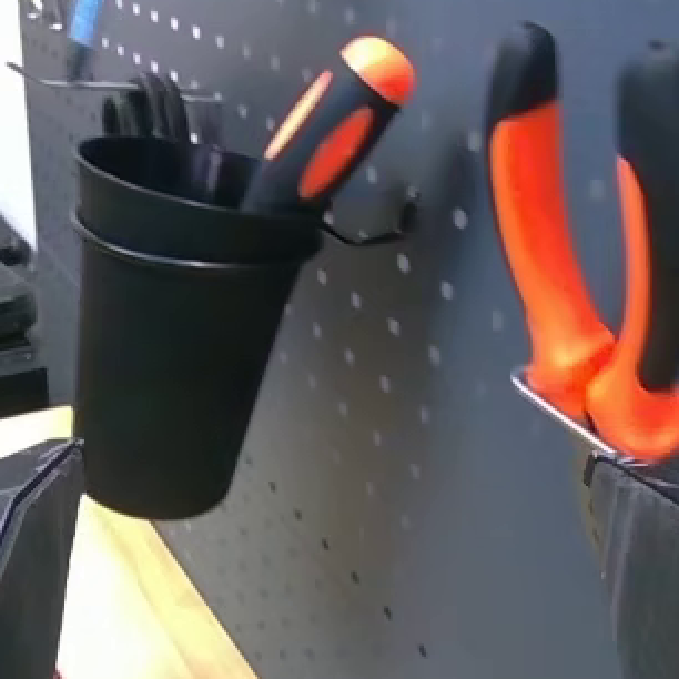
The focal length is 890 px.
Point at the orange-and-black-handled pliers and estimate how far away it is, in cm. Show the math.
Position in the image: (336, 123)
Edge pixels: (269, 211), (394, 45)
Apparent size = sqrt((394 - 269)^2 + (211 - 45)^2) = 208 px
Physical size: about 5.8 cm
Depth = focal length * physical size / apparent size = 890 * 5.8 / 208 = 24.8 cm
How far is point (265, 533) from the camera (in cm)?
46.4
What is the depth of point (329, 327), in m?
0.367
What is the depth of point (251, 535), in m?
0.482
